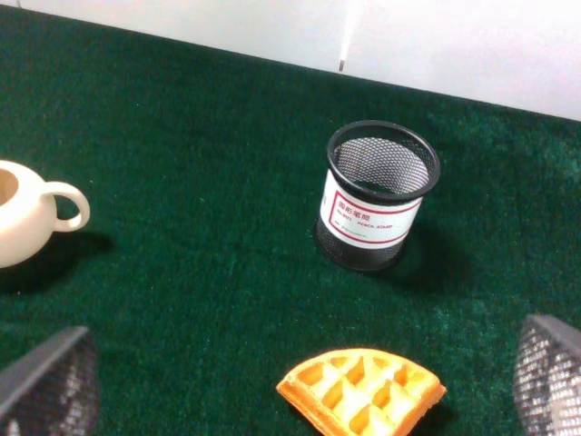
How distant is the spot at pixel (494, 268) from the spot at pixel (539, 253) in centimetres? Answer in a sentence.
My estimate is 5.3 centimeters.
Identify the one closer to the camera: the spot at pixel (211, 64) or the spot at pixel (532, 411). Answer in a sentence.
Pretty sure it's the spot at pixel (532, 411).
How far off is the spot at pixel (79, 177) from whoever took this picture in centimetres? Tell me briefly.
51.2 centimeters from the camera.
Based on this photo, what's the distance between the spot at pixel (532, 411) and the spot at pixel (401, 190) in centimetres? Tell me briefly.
Looks like 38.5 centimeters.
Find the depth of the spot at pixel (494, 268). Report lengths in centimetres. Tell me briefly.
Close to 50.1 centimeters.
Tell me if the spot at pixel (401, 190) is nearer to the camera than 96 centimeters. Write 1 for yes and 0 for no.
1
